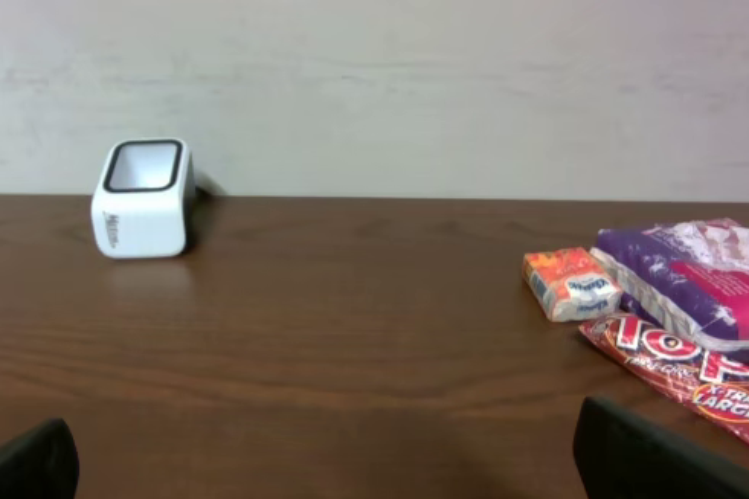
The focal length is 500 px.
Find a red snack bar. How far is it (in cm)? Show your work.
Position in the image: (742, 399)
Edges: (688, 406), (718, 352)
Span in pixels = √((718 - 688)² + (406 - 352)²) = 62 px
Real span ≈ 4.0 cm
Distance = focal length · real span / span in pixels = 500 · 4.0 / 62 = 32.3 cm
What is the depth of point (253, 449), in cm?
29.4
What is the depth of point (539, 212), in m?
0.56
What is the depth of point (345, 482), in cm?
27.3
